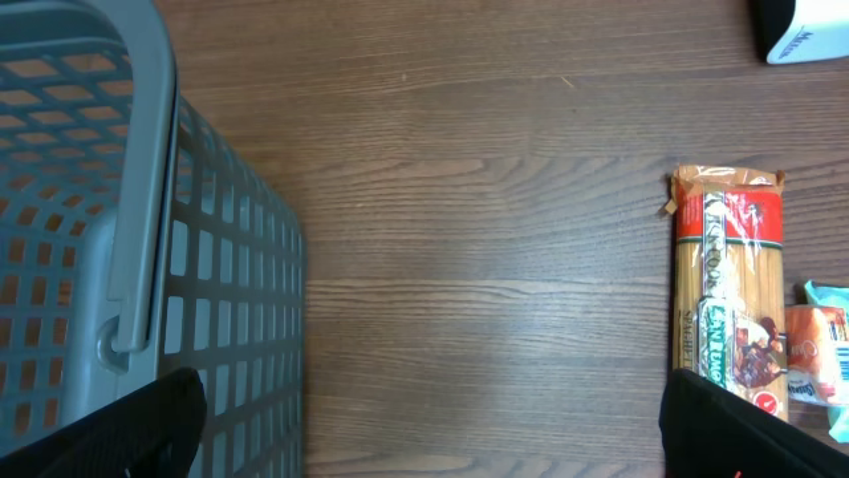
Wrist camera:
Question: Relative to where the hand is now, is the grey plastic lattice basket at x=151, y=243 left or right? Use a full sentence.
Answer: Measured against the claw, the grey plastic lattice basket at x=151, y=243 lies left.

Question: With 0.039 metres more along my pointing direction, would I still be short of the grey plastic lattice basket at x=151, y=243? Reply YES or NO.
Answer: YES

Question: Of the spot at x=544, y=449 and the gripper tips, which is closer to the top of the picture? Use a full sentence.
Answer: The gripper tips are closer to the top edge than the spot at x=544, y=449.

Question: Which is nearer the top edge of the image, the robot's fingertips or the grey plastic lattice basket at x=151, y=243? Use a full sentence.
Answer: The grey plastic lattice basket at x=151, y=243 is nearer the top of the image than the robot's fingertips.

